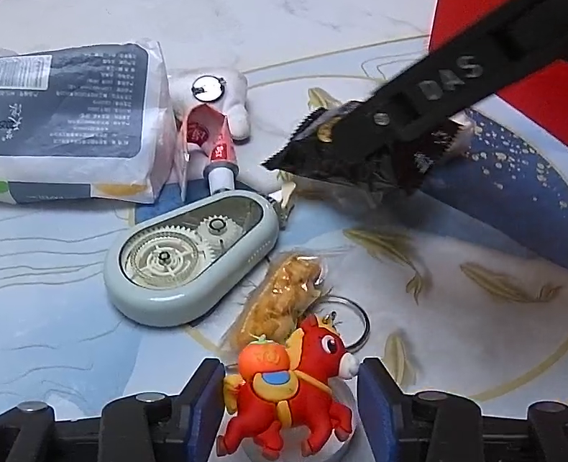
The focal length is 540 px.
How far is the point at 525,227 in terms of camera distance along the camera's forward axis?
26.5 centimetres

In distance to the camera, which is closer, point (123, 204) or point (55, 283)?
point (55, 283)

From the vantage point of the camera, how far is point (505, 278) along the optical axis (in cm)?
23.8

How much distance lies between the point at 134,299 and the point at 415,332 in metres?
0.114

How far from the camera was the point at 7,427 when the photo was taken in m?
0.082

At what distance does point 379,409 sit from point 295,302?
0.321 ft

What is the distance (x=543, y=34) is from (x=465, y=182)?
0.184 metres

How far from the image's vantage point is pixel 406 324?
21.7 centimetres

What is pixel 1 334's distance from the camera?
0.666 ft

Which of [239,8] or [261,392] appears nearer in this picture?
[261,392]

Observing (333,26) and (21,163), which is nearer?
(21,163)

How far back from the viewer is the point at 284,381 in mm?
148

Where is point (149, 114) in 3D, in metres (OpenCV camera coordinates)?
(-0.068, -0.058, 0.261)

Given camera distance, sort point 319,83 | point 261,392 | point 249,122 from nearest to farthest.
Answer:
point 261,392
point 249,122
point 319,83

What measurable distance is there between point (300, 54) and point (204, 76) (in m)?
0.114

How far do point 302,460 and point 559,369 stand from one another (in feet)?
0.391

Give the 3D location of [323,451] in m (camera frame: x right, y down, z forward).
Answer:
(0.013, 0.070, 0.163)

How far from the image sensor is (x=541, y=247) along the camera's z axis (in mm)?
255

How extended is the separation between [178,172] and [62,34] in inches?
9.79

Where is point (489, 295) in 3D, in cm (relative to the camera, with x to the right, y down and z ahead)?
(9.3, 2.9, 23.1)

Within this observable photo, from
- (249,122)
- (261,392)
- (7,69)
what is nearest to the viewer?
(261,392)

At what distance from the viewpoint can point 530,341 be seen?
0.213 metres

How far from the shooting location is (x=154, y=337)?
208 millimetres
